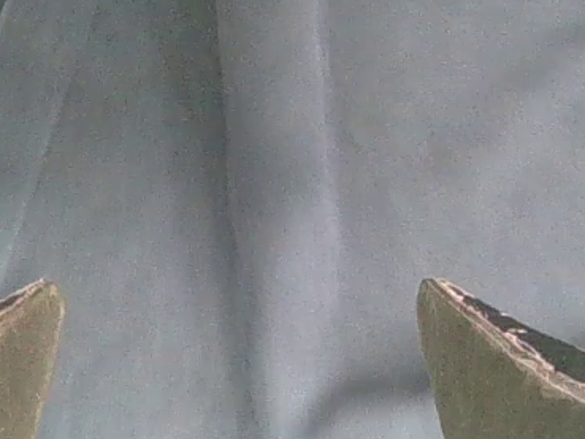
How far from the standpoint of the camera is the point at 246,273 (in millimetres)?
204

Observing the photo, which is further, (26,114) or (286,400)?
(286,400)

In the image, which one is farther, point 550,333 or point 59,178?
point 550,333

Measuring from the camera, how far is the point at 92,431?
0.670 feet

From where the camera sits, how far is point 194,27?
0.175 metres

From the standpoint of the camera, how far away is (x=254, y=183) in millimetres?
195

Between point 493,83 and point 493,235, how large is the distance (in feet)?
0.183

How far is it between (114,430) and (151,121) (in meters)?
0.109

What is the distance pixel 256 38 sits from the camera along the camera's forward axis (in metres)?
0.181

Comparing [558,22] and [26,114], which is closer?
[26,114]

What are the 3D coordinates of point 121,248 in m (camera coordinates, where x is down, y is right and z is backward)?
(0.009, -0.055, -0.188)

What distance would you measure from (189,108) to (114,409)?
10.6 cm

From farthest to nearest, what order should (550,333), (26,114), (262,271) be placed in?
(550,333) > (262,271) > (26,114)

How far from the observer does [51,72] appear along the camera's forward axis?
0.165m

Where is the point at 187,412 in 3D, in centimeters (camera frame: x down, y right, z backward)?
(6.9, -3.8, -21.4)

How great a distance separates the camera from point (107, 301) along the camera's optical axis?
0.192 metres

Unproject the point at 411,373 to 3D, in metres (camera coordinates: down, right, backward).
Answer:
(0.060, 0.044, -0.240)

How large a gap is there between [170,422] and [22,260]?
3.10 inches

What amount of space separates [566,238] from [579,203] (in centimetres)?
1.4

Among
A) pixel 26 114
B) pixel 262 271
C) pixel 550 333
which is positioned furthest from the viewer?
pixel 550 333

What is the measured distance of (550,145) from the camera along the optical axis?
0.225 metres

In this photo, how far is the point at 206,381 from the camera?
21.2 centimetres

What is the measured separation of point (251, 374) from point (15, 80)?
0.412 ft
